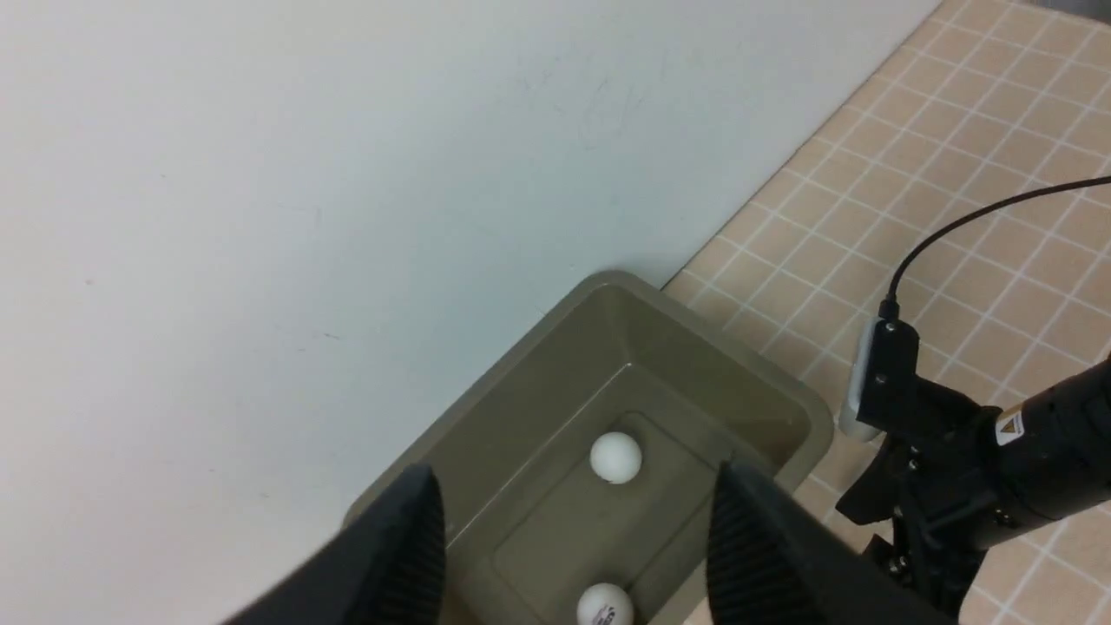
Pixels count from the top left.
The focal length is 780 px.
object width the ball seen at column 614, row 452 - 3.8 cm
